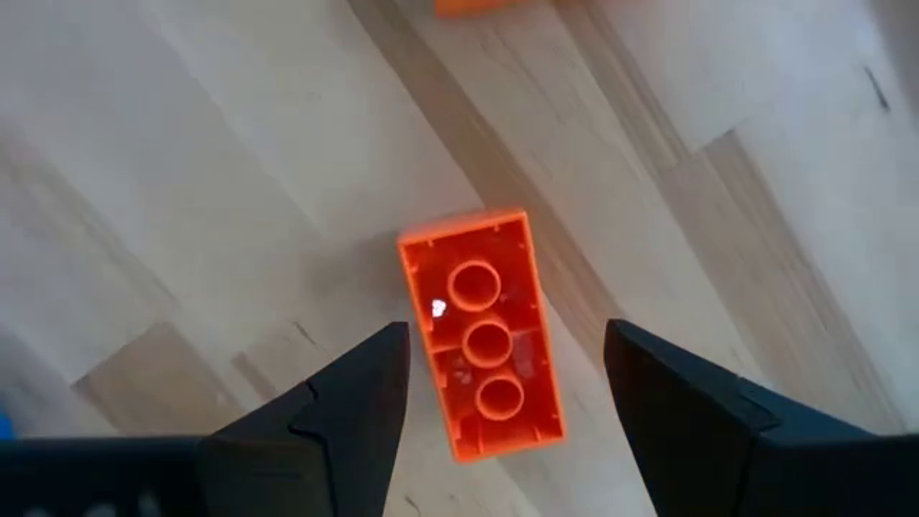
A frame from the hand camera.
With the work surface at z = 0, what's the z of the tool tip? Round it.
approx. 4 cm
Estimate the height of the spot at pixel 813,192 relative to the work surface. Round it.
approx. 0 cm
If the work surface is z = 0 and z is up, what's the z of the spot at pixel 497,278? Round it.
approx. 3 cm
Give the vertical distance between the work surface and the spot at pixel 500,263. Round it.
approx. 2 cm
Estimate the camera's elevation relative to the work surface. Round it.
approx. 14 cm
